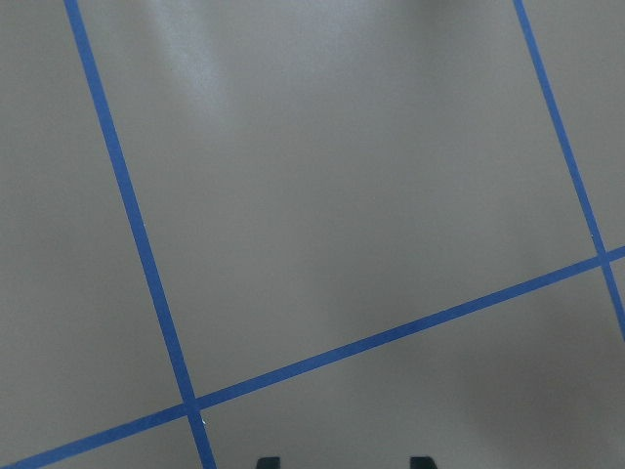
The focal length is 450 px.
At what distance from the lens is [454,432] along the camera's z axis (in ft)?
1.31

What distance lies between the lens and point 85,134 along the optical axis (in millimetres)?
365

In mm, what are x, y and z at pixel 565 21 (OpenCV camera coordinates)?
(253, -215, 450)

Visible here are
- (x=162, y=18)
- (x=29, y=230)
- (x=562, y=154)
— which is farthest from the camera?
(x=562, y=154)

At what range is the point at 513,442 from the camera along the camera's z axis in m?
0.41

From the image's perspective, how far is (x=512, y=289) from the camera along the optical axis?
0.42 metres

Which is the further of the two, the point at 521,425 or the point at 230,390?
the point at 521,425

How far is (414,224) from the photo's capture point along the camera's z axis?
1.339ft

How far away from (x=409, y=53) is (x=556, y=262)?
24.0 centimetres

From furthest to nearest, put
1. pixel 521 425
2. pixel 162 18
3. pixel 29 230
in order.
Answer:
pixel 521 425, pixel 162 18, pixel 29 230

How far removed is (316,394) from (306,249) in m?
0.12

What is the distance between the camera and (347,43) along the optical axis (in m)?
0.41

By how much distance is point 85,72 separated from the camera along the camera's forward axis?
1.206ft

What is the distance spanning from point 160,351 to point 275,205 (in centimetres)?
15.1

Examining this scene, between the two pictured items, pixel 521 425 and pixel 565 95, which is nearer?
pixel 521 425

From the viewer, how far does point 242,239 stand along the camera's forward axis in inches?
14.99

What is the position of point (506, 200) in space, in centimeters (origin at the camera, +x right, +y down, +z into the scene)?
(18.2, -3.3, 42.5)

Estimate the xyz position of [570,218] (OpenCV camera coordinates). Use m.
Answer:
(0.248, -0.017, 0.435)

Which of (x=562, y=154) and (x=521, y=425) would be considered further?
(x=562, y=154)

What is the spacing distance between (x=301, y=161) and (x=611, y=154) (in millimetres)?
312

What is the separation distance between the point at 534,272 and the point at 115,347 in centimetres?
37.4

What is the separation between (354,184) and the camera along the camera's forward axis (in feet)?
1.32

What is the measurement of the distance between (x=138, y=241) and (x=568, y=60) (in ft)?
1.45
